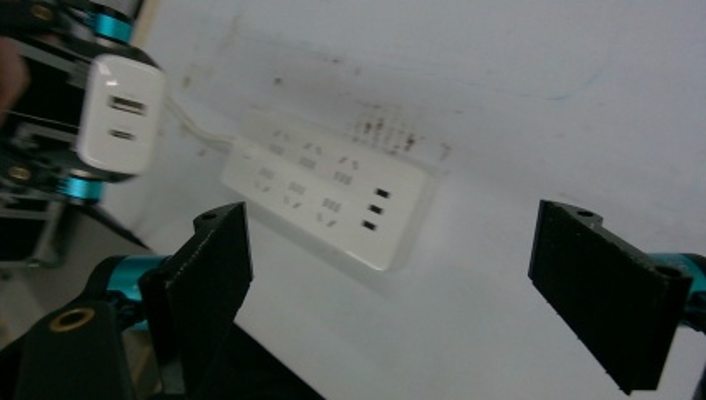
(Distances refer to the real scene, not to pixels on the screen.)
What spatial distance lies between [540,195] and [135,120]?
0.261m

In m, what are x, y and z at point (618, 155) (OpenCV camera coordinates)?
(0.181, -0.030, 0.244)

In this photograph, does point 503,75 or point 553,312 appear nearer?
point 553,312

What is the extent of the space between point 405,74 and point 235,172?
19.4 centimetres

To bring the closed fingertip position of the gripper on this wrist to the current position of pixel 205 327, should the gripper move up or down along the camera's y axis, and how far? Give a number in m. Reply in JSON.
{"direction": "down", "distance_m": 0.020}

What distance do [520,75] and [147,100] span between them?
10.24 inches

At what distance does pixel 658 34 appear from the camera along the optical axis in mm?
242

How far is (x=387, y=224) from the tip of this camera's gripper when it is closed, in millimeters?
178

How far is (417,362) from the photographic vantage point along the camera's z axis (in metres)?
0.291

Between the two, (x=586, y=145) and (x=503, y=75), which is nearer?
(x=586, y=145)

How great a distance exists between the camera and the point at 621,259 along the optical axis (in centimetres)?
7.2

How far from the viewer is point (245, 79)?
42.9cm

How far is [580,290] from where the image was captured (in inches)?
3.31

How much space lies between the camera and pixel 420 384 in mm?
287

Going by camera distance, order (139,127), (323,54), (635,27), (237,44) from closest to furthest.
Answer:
(139,127) < (635,27) < (323,54) < (237,44)

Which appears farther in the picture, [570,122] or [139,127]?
[570,122]

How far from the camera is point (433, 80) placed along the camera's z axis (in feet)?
1.045

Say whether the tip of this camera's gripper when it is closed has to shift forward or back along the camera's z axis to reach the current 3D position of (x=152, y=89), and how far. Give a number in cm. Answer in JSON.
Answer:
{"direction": "forward", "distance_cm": 6.1}

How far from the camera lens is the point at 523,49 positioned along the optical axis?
0.933ft

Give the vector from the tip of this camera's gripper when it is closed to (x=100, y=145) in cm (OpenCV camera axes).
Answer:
(-12.7, -3.2, 5.6)

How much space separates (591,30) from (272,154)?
11.10 inches

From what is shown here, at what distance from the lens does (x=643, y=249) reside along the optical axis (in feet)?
0.754

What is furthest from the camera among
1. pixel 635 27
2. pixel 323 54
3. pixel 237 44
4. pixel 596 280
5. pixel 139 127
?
pixel 237 44

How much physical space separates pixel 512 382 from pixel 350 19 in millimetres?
355

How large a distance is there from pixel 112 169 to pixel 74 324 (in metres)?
0.140

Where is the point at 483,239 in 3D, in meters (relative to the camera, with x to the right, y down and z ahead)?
(0.101, 0.031, 0.279)

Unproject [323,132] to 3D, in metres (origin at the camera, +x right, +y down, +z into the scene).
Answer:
(-0.029, -0.068, 0.367)
